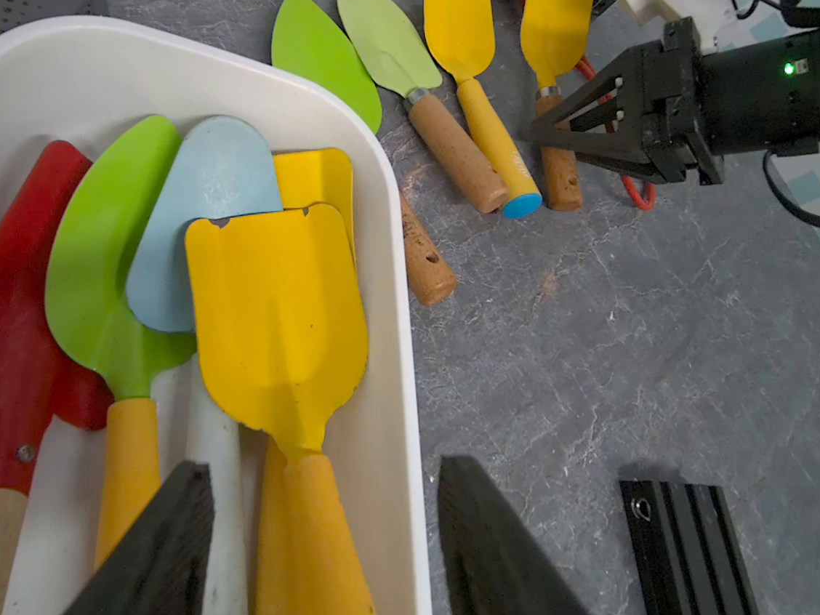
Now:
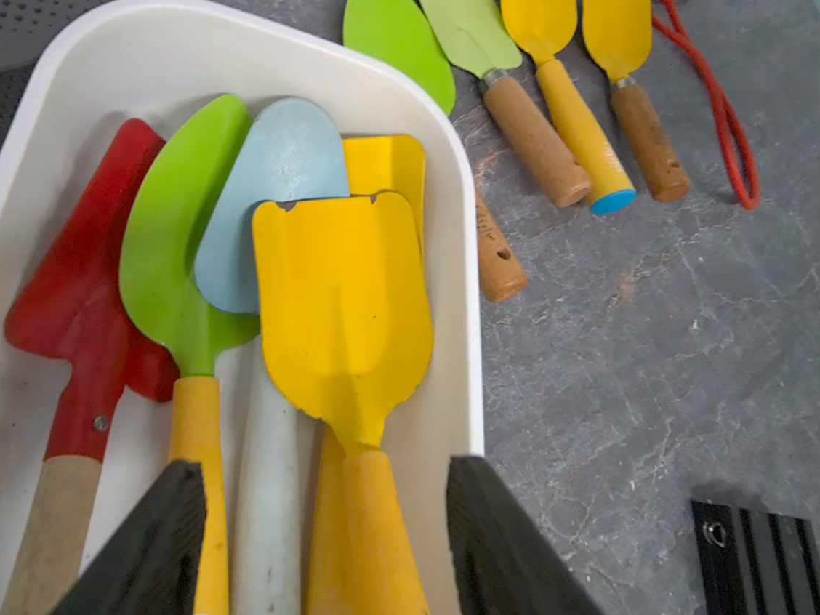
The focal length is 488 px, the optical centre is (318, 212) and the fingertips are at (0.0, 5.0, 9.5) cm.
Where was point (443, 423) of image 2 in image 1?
[381, 424]
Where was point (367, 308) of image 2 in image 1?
[304, 318]
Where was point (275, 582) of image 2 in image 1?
[220, 602]
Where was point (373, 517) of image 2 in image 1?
[315, 520]
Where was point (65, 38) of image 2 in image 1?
out of view
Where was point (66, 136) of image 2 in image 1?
out of view
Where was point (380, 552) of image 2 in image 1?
[323, 554]
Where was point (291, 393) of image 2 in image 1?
[231, 407]
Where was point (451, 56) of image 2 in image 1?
[376, 77]
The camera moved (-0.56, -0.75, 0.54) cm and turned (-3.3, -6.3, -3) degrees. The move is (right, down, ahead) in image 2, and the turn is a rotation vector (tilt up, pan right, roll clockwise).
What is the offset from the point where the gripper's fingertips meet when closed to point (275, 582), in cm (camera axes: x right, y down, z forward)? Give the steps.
In image 1: (220, 602)
Lens distortion: small
With the camera's turn undone = (220, 602) rotated by (3.3, 6.3, 3) degrees = (259, 548)
Disparity in y = 548 - 582 = -34 px
Pixels from centre = 548 - 212 = 336 px
Depth = (focal length × move down - pixels from centre × move ahead) / disparity = (488 × (-0.75) - 336 × 0.54) / (-34) = (-366 - 181.44) / (-34) = -547.44 / (-34) = 16.1 cm
Right of the camera ≈ -1.4 cm
Down from the camera ≈ 11.5 cm
From the fingertips = (right, down, depth) - fingertips = (-1.4, 11.5, 16.1) - (0.0, 5.0, 9.5) = (-1.4, 6.5, 6.6) cm
Would the fingertips close on that exact spot? no
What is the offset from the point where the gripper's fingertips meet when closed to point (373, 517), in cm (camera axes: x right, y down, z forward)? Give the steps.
In image 1: (315, 520)
Lens distortion: small
With the camera's turn undone = (315, 520) rotated by (3.3, 6.3, 3) degrees = (353, 484)
Disparity in y = 484 - 517 = -33 px
Pixels from centre = 484 - 212 = 272 px
Depth = (focal length × move down - pixels from centre × move ahead) / disparity = (488 × (-0.75) - 272 × 0.54) / (-33) = (-366 - 146.88) / (-33) = -512.88 / (-33) = 15.5 cm
Right of the camera ≈ 1.7 cm
Down from the camera ≈ 9.1 cm
From the fingertips = (right, down, depth) - fingertips = (1.7, 9.1, 15.5) - (0.0, 5.0, 9.5) = (1.7, 4.1, 6.0) cm
Would the fingertips close on that exact spot? no
